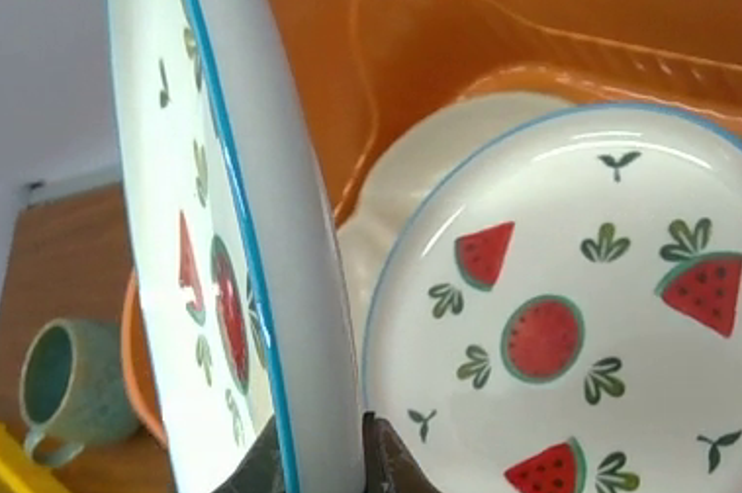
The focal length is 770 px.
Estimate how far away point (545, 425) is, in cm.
32.9
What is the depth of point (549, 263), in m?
0.347
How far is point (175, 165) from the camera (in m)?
0.230
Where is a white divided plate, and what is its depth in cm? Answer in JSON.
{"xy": [425, 155], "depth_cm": 43.2}
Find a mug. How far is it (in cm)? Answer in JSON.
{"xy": [73, 396], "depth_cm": 60.2}
